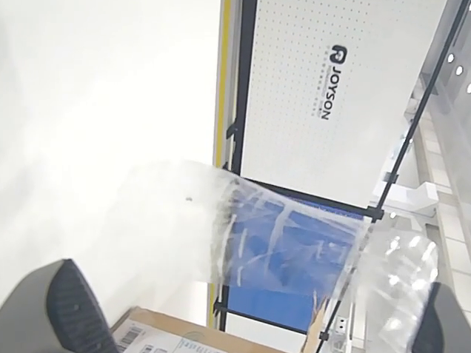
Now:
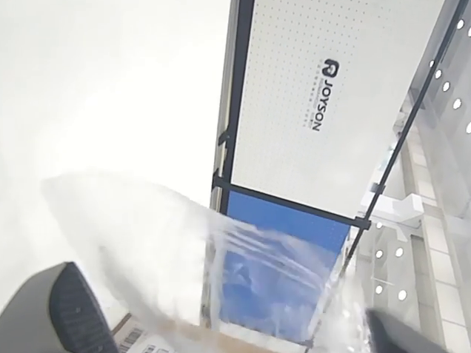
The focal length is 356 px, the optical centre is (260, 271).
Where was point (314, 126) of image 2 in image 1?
[323, 115]
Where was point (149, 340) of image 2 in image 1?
[146, 340]
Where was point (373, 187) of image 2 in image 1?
[385, 176]
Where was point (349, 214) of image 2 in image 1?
[361, 204]
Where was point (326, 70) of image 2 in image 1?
[333, 57]
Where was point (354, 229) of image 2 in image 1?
[367, 219]
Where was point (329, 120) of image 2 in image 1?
[339, 108]
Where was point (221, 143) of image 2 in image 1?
[229, 136]
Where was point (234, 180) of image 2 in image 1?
[243, 173]
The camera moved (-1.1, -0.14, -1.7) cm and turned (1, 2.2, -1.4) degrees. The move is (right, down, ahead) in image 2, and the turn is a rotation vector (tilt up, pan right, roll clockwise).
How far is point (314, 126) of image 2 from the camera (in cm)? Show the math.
Same point in image 1: (323, 115)
Lens distortion: small
Corrected for the turn = (323, 115) rotated by (-1, -2.2, 1.4) degrees = (312, 125)
Parallax in x = 312 − 314 = -2 px, too small to triangulate
Depth ≈ 216.4 cm
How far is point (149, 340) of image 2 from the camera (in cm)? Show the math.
Same point in image 1: (146, 340)
Lens distortion: small
Corrected for the turn = (146, 340) rotated by (-1, -2.2, 1.4) degrees = (129, 344)
Parallax in x = 129 − 149 = -20 px
Pixels from centre = 129 − 260 = -131 px
Depth = (focal length × move right − pixels from centre × move ahead) ÷ parallax = (356 × (-1.1) − (-131) × (-1.7)) ÷ (-20) = (-391.6 − 222.7) ÷ (-20) = -614.3 ÷ (-20) = 30.7 cm
